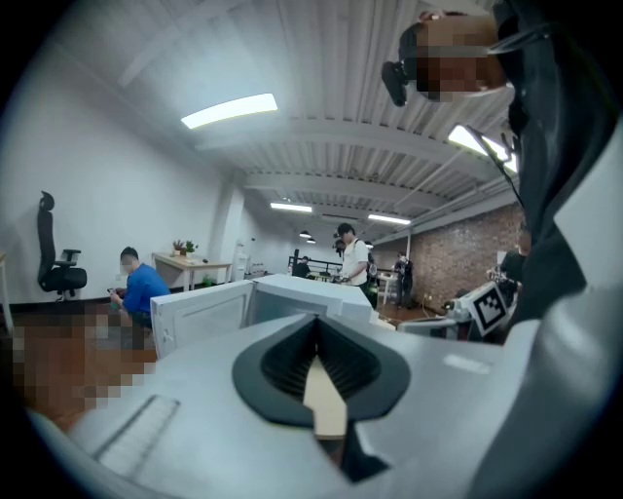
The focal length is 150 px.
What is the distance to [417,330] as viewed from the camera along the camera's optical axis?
0.603ft

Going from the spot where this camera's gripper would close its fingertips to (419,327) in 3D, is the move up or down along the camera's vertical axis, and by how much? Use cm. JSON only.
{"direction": "down", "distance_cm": 7.8}

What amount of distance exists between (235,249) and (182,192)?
1.91m

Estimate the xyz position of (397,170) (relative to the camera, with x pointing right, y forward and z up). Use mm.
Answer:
(1625, 2406, 1412)

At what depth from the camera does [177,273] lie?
2.15 m

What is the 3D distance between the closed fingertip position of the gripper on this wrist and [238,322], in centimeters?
46.9

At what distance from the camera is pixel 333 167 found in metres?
2.75

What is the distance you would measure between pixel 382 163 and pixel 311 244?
3.43 m

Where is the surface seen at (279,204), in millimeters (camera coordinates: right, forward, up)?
(-883, 3896, 1093)

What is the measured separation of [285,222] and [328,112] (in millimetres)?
4227

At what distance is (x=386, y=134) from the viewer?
1528 millimetres

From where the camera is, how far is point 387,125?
1.51 m

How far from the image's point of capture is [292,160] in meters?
2.72

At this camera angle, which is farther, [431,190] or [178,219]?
[431,190]

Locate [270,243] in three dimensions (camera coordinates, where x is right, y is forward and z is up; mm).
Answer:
(-1561, 5343, 38)

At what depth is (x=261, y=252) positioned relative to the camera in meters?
5.13

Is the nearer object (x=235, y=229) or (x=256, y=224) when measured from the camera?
(x=235, y=229)

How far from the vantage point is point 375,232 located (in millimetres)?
4969

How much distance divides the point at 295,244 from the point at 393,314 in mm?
3734

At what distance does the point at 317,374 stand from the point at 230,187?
3.82 metres

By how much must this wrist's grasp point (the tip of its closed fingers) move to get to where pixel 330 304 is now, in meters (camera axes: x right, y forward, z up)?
(0.054, 0.366, -0.151)

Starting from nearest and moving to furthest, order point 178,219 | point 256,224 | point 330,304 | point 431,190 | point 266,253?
point 330,304 < point 178,219 < point 431,190 < point 256,224 < point 266,253

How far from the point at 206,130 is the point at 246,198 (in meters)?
2.14

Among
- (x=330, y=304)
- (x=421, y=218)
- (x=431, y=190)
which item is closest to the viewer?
(x=330, y=304)

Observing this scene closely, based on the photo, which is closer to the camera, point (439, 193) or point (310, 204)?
point (439, 193)

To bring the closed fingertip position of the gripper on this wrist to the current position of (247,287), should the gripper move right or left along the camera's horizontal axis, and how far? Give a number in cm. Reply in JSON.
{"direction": "left", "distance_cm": 23.2}

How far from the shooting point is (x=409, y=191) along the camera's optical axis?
2892mm
